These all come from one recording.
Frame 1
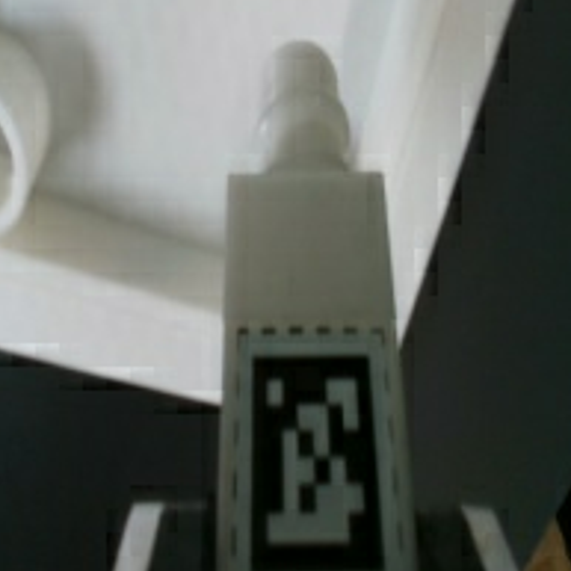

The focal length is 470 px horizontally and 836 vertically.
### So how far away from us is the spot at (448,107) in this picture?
~163 mm

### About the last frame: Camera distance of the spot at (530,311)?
~224 mm

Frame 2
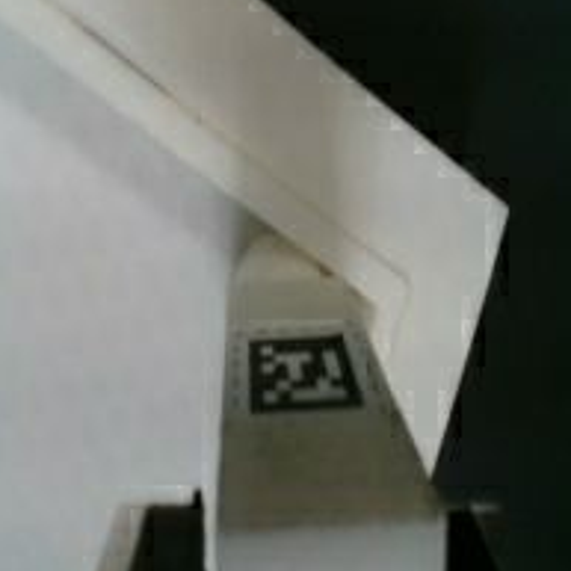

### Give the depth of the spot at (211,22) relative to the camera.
~115 mm

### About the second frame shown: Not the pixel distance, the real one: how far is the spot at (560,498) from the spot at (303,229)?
~122 mm

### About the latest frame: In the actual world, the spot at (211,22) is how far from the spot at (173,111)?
~16 mm

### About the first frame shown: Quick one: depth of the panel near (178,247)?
~193 mm

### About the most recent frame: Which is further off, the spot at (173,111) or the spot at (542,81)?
the spot at (542,81)

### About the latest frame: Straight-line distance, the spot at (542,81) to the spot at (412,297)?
~64 mm

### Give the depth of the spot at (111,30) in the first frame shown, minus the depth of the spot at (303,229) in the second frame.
43 mm

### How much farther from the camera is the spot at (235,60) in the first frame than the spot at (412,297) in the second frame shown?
42 mm

